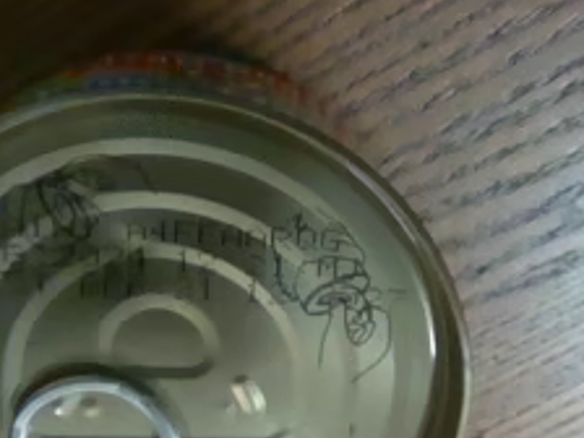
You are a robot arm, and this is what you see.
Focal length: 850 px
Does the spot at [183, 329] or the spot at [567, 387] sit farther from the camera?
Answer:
The spot at [567, 387]
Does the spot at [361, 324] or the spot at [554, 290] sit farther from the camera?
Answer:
The spot at [554, 290]
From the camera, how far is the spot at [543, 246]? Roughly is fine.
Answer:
~13 cm
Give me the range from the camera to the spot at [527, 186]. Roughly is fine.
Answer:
~13 cm
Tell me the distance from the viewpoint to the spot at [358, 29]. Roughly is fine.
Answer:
~12 cm
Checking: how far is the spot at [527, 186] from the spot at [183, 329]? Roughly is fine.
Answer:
~6 cm
